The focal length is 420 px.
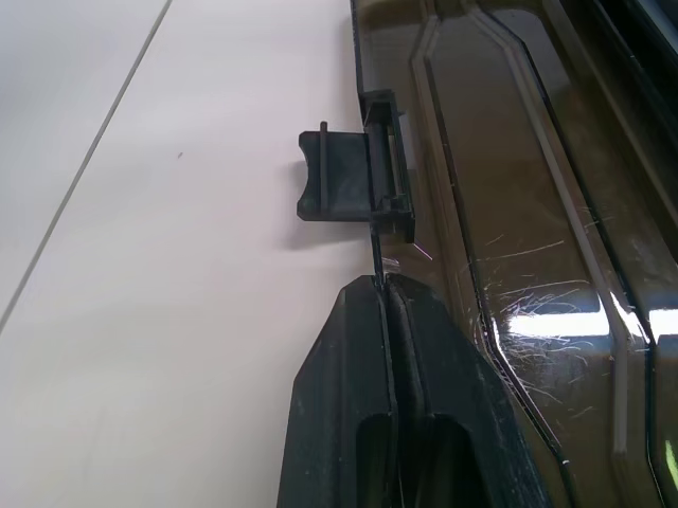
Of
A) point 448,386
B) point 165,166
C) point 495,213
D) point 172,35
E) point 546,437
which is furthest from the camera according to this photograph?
point 172,35

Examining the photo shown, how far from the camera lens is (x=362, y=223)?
0.12 m

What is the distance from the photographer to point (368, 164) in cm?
11.5

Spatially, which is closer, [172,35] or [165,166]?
[165,166]

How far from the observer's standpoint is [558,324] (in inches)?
3.74

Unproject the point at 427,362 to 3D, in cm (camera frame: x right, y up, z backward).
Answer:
(1.4, -1.7, -6.5)

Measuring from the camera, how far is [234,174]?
0.14m

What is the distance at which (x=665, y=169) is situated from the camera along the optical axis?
0.11m

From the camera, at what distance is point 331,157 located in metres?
0.12

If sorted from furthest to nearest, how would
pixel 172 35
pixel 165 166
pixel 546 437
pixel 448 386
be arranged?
pixel 172 35
pixel 165 166
pixel 546 437
pixel 448 386

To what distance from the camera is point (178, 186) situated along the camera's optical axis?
0.450 feet

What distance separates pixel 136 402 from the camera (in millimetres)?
104

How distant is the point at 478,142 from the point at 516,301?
0.05 meters

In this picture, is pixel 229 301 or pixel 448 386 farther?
pixel 229 301

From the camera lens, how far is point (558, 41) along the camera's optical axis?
0.14m

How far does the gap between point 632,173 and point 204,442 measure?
5.11 inches

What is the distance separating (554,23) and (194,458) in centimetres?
17.7

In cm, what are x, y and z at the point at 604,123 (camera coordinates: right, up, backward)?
(7.8, 3.9, -12.1)

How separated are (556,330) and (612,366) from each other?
1.3 centimetres

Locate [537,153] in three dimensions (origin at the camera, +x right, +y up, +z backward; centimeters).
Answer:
(5.8, 2.9, -12.0)

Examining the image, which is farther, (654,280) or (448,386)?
(654,280)

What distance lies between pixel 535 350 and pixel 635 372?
20mm

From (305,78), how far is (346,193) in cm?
6.8
